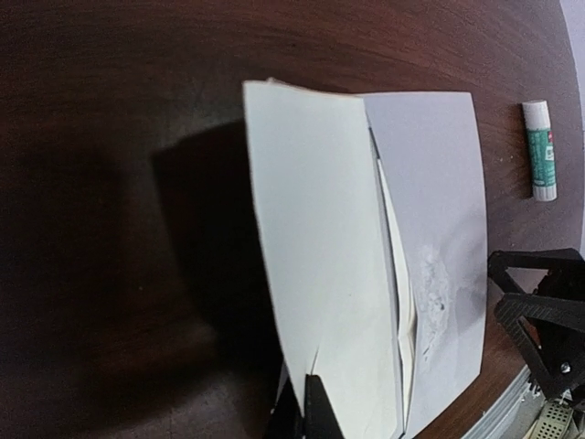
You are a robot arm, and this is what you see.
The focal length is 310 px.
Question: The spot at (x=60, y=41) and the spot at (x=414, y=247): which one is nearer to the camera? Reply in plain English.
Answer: The spot at (x=60, y=41), by the look of it.

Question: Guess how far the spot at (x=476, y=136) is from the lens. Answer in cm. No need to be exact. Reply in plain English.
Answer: The depth is 17 cm.

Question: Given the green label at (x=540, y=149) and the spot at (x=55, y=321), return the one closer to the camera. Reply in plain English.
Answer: The spot at (x=55, y=321).

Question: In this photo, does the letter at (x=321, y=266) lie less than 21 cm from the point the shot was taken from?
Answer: yep

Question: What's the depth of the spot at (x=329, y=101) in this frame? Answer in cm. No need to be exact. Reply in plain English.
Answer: I'd estimate 11 cm.

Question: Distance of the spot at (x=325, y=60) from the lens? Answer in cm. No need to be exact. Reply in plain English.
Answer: Looks like 11 cm.

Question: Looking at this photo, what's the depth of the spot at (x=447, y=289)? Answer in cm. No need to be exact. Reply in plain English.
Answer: Looks like 17 cm.

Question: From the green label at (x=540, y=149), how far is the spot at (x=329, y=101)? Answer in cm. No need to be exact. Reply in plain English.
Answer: My estimate is 22 cm.

